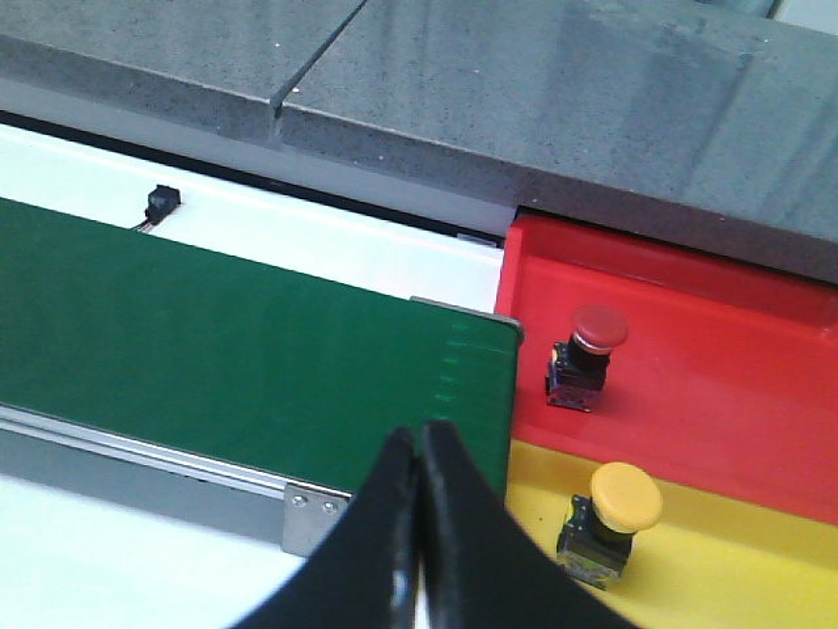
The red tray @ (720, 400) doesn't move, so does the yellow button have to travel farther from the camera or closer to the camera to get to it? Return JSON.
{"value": "farther"}
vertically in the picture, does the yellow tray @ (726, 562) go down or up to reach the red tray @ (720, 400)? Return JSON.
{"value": "up"}
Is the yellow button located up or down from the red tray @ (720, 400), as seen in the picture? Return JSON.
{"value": "down"}
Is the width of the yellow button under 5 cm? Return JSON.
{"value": true}
